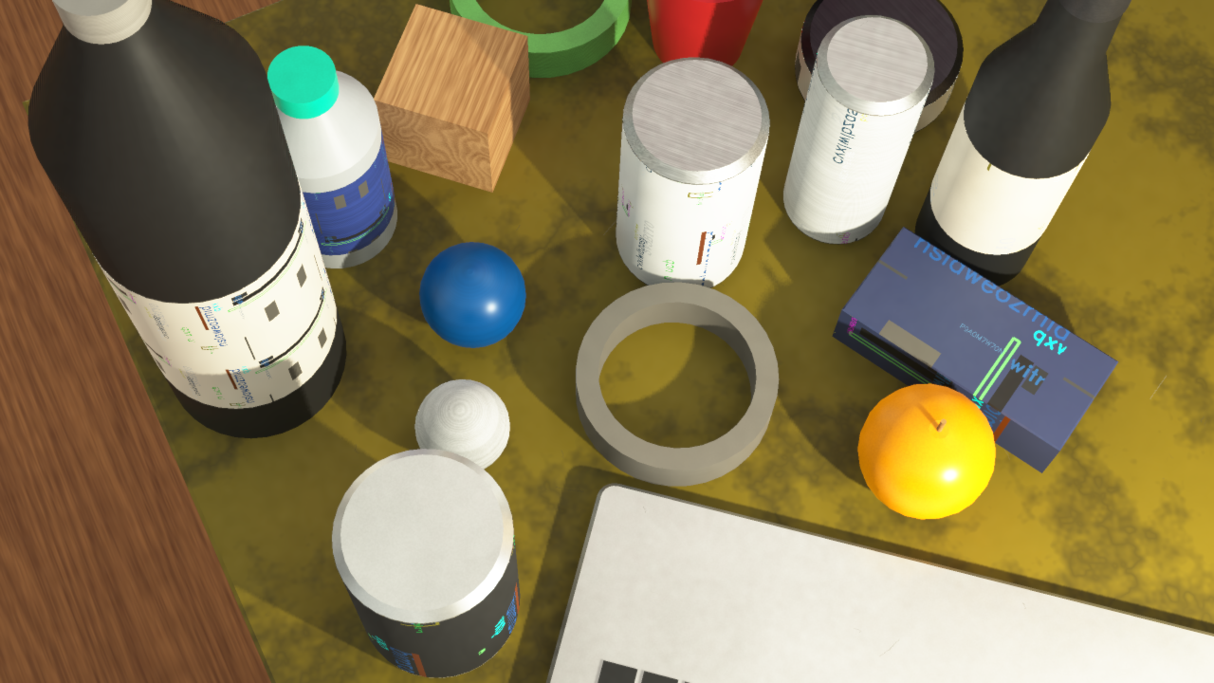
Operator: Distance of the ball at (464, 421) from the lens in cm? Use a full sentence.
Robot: The photo places the ball at (464, 421) at a depth of 76.3 centimeters.
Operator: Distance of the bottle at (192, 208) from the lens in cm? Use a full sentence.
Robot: The photo places the bottle at (192, 208) at a depth of 59.7 centimeters.
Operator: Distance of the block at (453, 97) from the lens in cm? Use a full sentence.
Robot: The photo places the block at (453, 97) at a depth of 81.4 centimeters.
